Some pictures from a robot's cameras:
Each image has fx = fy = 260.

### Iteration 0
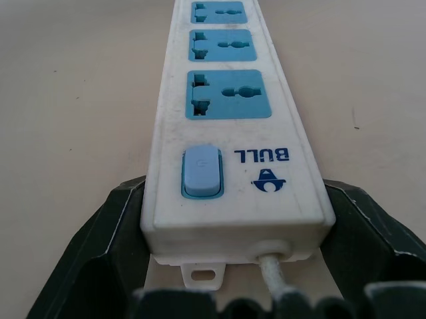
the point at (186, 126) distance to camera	92 mm
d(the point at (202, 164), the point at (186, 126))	20 mm
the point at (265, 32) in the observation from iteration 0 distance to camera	138 mm
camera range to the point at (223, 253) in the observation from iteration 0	79 mm

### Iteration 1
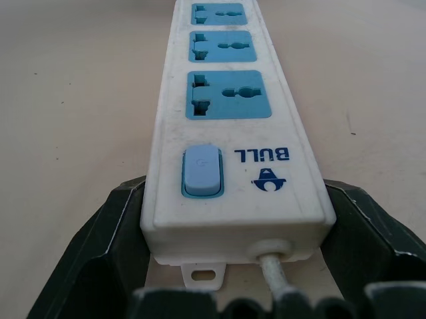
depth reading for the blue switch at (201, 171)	76 mm
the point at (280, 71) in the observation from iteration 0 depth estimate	115 mm

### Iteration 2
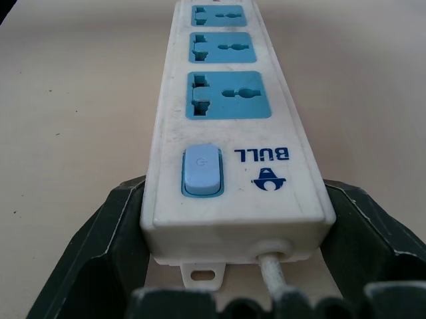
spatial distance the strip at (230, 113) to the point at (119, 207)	51 mm
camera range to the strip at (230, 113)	96 mm
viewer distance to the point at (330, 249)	76 mm

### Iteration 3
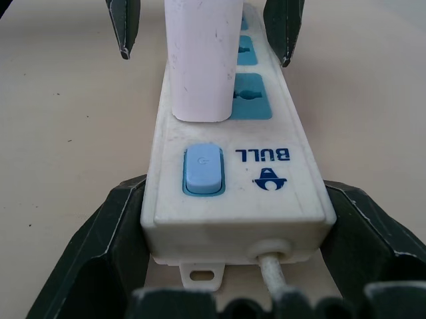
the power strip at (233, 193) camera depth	77 mm
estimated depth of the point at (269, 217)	71 mm
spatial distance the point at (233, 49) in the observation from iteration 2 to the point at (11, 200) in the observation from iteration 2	125 mm
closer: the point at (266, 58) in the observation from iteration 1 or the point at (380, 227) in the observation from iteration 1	the point at (380, 227) in the observation from iteration 1
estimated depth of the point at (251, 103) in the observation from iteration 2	100 mm
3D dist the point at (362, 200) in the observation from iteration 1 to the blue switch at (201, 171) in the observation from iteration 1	45 mm
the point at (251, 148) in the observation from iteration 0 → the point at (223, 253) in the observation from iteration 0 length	34 mm
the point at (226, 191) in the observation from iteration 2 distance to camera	74 mm
